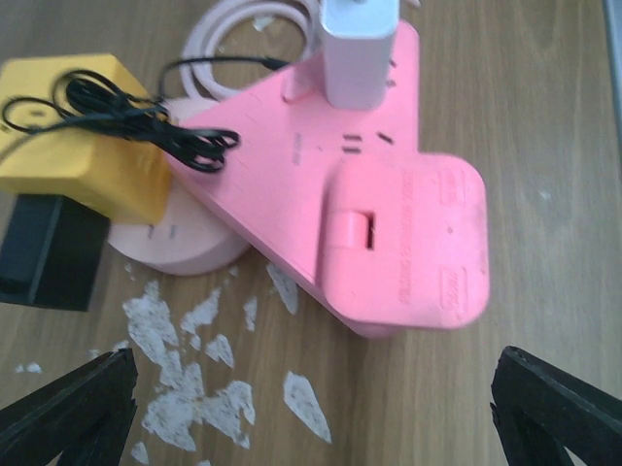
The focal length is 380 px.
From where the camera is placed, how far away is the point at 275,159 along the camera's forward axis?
16.7 centimetres

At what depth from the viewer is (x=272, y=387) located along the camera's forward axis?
196 millimetres

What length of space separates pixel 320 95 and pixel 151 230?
111 mm

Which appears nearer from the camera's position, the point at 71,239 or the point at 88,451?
the point at 88,451

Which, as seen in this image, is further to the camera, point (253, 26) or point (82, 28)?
point (82, 28)

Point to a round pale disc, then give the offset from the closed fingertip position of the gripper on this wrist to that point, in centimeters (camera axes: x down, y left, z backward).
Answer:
[175, 243], offset (-3.1, 7.0, -10.1)

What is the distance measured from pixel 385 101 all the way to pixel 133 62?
0.209 meters

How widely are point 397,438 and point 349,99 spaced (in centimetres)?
15.8

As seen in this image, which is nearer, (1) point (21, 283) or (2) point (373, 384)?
(1) point (21, 283)

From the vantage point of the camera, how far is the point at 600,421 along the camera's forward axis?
0.202 feet

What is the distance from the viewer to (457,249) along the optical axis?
0.131 meters

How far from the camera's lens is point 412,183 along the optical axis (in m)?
0.141

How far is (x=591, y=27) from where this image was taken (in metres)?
0.217

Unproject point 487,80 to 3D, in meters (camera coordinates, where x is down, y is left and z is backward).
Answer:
(-0.092, -0.104, -0.221)

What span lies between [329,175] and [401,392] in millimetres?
110

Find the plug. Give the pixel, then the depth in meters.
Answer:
(358, 49), 0.139 meters

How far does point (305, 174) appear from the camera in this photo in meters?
0.164

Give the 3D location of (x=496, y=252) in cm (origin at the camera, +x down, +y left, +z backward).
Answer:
(0.8, -9.5, -19.3)

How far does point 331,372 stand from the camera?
0.633 ft
